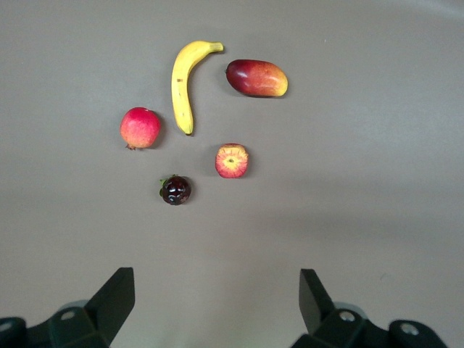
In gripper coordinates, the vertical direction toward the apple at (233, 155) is up.
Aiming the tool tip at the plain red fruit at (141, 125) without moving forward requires 16.8cm left and 12.8cm up.
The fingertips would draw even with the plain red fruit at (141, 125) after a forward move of 38.2cm.
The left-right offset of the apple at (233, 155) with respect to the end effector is 0.7cm right.
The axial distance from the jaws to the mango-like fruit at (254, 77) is 38.2cm.
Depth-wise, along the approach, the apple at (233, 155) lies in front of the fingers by 38.2cm.
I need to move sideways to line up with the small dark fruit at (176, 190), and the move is 10.7cm left.
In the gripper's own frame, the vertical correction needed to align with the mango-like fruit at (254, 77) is 21.6cm up.
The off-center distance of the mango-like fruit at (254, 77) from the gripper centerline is 4.7cm right.
